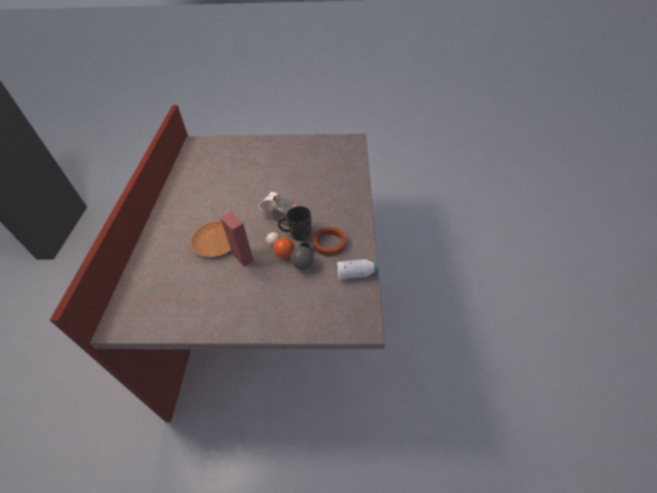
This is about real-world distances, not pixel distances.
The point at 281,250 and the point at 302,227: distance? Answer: 9.3 centimeters
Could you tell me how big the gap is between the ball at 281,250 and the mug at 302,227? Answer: 2.8 centimeters
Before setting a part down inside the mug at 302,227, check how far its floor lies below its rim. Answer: 8.5 centimeters
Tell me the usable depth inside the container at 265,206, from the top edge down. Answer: 3.9 centimeters
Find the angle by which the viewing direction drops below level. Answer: 49°
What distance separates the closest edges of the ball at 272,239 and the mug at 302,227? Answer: 1.6 centimeters
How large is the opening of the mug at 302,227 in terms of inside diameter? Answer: 7.0 centimeters
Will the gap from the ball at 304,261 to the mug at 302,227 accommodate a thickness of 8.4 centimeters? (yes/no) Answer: no
